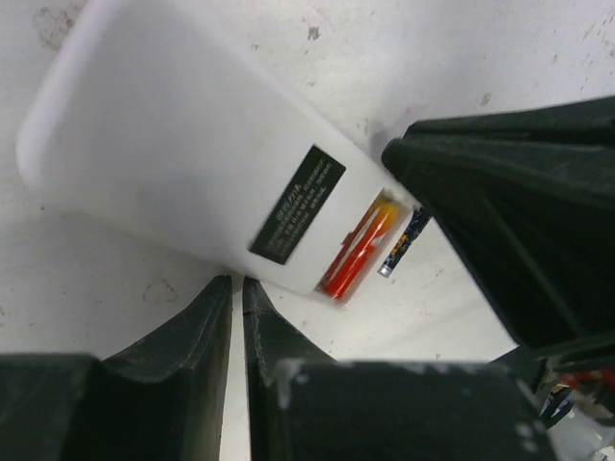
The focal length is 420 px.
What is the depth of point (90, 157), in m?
0.094
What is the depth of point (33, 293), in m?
0.121
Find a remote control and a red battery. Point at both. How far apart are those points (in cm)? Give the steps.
Remote control: pixel (161, 143), depth ≈ 10.0 cm
Red battery: pixel (360, 248), depth ≈ 15.5 cm
Difference across the image ≈ 6.8 cm
Depth difference = 15.5 − 10.0 = 5.5 cm
Total distance = √(difference across the image² + depth difference²) = √(6.8² + 5.5²) = 8.7 cm
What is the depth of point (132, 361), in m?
0.074
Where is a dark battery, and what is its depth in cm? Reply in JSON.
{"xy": [402, 242], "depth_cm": 17.7}
